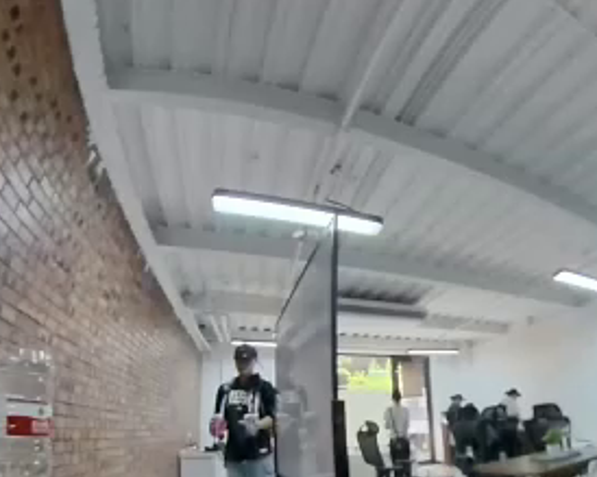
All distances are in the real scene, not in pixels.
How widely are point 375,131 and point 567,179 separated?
4.683 feet

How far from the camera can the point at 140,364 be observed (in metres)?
2.34

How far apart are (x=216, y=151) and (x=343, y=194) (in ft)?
2.92

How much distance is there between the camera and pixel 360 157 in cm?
217.0

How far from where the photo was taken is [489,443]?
6.450 ft

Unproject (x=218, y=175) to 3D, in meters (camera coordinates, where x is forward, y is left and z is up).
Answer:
(2.434, 0.535, 0.429)

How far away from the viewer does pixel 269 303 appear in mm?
4109

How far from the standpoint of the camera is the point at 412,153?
1815 millimetres

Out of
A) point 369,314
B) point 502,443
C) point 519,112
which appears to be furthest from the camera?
point 369,314

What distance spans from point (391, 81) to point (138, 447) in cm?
271.0

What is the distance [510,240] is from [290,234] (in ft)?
6.49

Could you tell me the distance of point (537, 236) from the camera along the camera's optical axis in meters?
2.50

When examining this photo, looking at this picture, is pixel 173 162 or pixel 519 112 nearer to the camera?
pixel 519 112

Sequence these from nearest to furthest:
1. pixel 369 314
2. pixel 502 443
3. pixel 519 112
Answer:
1. pixel 519 112
2. pixel 502 443
3. pixel 369 314

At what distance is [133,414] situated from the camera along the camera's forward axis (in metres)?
2.10

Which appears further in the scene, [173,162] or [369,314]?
[369,314]

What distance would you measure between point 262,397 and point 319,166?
154.5cm

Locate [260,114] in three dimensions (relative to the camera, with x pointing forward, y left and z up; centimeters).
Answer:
(173.9, 20.0, 60.2)

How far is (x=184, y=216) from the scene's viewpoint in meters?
2.89

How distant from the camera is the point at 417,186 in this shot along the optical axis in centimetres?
230.2

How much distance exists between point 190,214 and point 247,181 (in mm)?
655

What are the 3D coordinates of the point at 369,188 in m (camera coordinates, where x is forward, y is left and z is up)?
(2.407, -0.482, 0.367)
